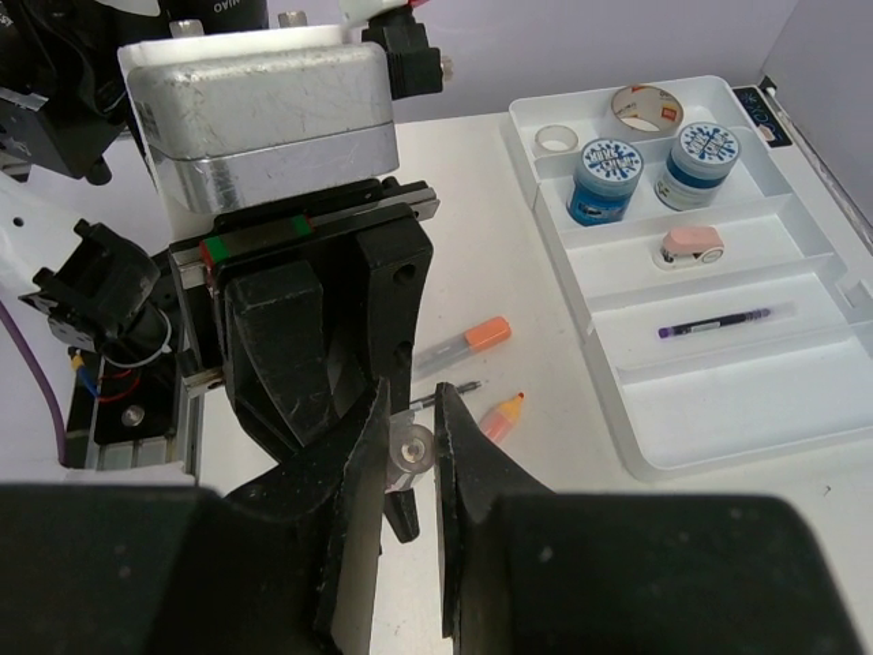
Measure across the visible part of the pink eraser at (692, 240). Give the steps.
True span ≈ 5.5 cm
Edge pixels: (663, 240), (722, 240)
Span in the image = 722 - 663 = 59 px
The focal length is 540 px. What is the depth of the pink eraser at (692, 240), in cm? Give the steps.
Distance = focal length · true span / span in the image = 540 · 5.5 / 59 = 50.3 cm
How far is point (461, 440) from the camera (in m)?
0.100
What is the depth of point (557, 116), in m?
0.618
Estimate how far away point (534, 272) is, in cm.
53.4
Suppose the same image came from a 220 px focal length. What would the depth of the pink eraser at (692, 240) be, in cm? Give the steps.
Distance = focal length · true span / span in the image = 220 · 5.5 / 59 = 20.5 cm
